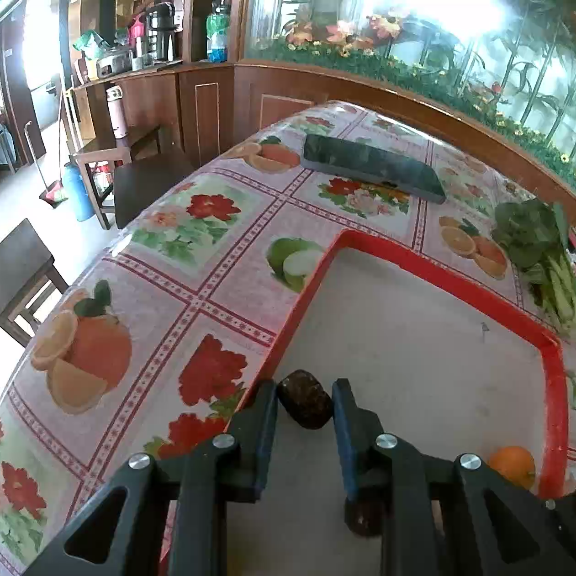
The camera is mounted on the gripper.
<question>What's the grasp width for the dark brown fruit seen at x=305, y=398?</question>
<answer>19 millimetres</answer>
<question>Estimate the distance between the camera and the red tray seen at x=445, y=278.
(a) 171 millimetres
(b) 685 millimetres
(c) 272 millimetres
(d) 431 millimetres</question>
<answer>(a) 171 millimetres</answer>
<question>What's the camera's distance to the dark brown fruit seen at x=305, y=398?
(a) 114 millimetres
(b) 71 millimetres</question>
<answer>(a) 114 millimetres</answer>
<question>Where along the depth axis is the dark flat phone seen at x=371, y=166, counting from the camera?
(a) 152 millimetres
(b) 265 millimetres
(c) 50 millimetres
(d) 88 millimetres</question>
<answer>(b) 265 millimetres</answer>
